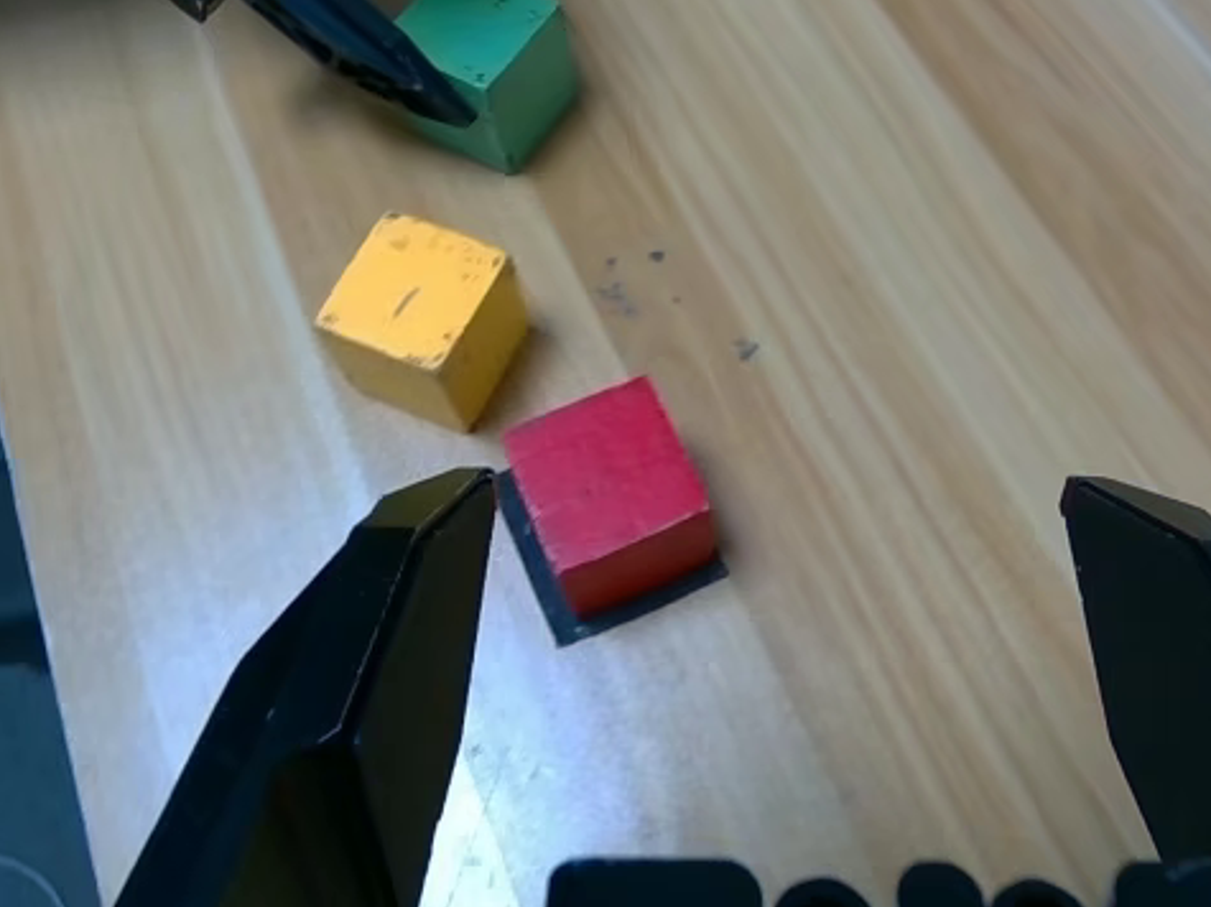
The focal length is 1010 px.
(1) In the real world, how wide is the red block (mm)?
Solution: 39
(2) What's the camera depth reading for the red block (mm)?
Solution: 241
